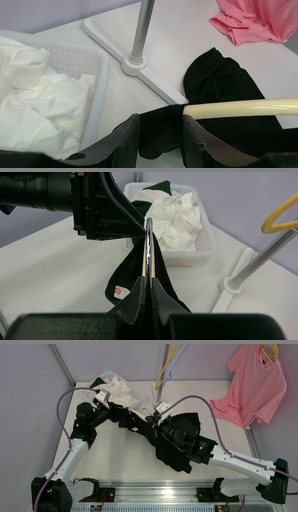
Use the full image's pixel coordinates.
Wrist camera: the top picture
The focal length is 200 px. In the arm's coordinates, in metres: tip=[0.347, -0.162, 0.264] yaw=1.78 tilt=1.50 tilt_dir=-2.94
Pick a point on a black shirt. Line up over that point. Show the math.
Black shirt: at (159, 133)
Spot straight below the gripper: (157, 132)
Error right in the image ~ 0.002 m
Error up in the image ~ 0.000 m
Image right, in the arm's axes = (cos(yaw), sin(yaw)) = (cos(1.78), sin(1.78)) = (-0.208, 0.978)
Image up, in the arm's axes = (-sin(yaw), cos(yaw)) = (-0.978, -0.208)
Move = error right * image right + error up * image up = 0.002 * (-0.208, 0.978) + 0.000 * (-0.978, -0.208) = (0.000, 0.002) m
Target = tip + move = (0.347, -0.162) + (0.000, 0.002) = (0.347, -0.160) m
Distance to move = sqrt(0.000**2 + 0.002**2) = 0.002 m
Lined up before moving (within 0.02 m)? 0.002 < 0.02, so yes
